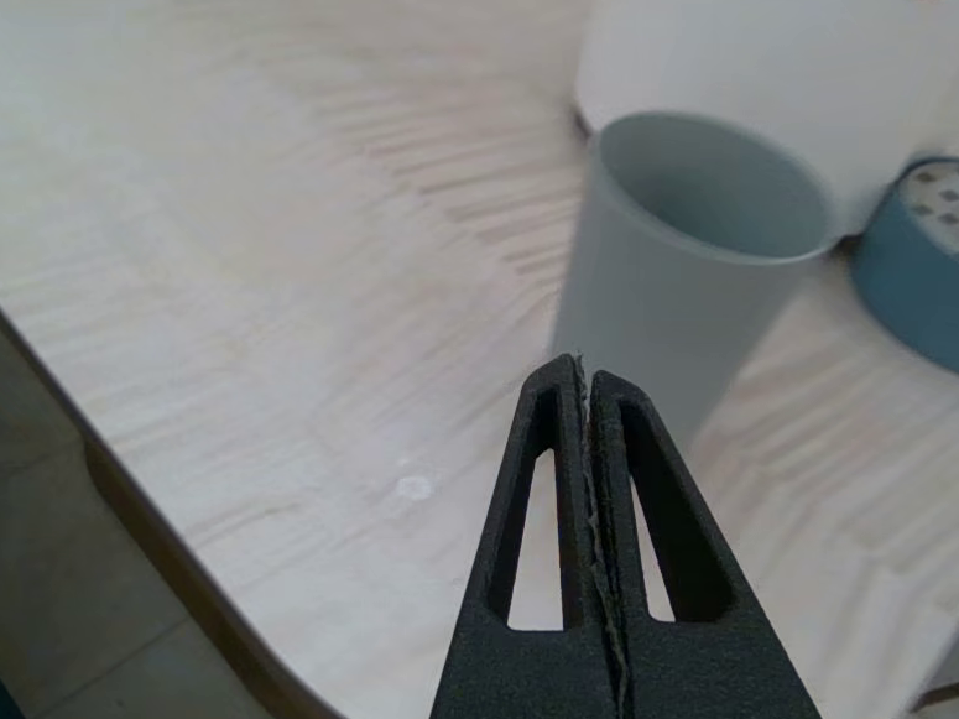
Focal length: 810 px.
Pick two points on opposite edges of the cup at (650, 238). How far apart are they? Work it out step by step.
Physical size ≈ 7.0 cm
Edge pixels: (585, 192), (770, 324)
Size in the image = sqrt((770 - 585)^2 + (324 - 192)^2) = 227 px
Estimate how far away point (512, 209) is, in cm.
42.9
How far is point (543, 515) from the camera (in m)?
0.29
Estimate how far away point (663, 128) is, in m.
0.27
